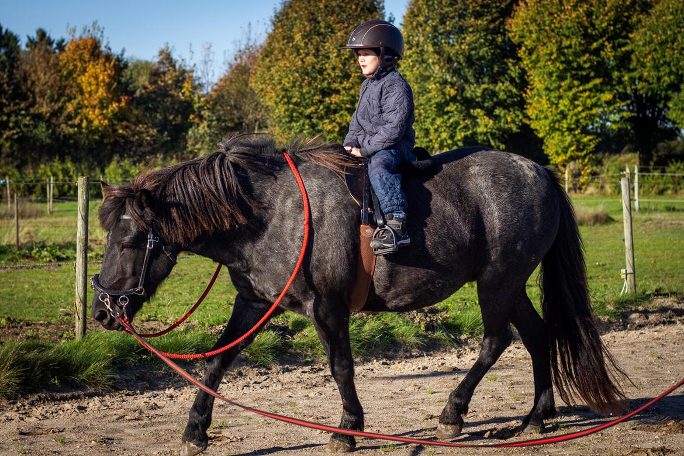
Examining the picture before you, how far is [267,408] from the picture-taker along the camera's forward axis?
5.38 m

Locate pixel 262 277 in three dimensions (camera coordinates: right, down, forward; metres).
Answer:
(-0.55, 0.34, 4.32)

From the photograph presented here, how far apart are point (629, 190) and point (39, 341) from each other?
841cm

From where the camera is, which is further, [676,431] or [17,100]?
[17,100]

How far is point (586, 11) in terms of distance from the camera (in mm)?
28219

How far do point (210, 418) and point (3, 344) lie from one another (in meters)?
3.40

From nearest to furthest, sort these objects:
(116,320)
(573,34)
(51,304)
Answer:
(116,320)
(51,304)
(573,34)

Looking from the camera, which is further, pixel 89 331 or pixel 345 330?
pixel 89 331

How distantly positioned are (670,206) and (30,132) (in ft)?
111

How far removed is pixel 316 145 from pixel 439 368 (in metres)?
3.20

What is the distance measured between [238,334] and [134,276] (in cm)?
91

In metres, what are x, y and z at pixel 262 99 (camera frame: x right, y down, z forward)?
(-4.51, -7.29, 35.22)

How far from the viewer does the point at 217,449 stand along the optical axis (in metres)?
4.44

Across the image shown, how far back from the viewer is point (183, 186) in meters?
4.19

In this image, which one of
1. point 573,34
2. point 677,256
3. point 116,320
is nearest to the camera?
point 116,320

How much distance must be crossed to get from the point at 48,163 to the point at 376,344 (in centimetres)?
3536

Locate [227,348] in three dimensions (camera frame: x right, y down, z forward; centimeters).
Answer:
(-80, 84, 434)

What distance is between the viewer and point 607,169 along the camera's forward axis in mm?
32531

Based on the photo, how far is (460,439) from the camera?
15.2 feet

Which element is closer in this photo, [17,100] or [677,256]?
[677,256]

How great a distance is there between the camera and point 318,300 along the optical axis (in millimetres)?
4297

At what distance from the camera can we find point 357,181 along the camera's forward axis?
448 cm

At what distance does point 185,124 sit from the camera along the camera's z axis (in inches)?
1790
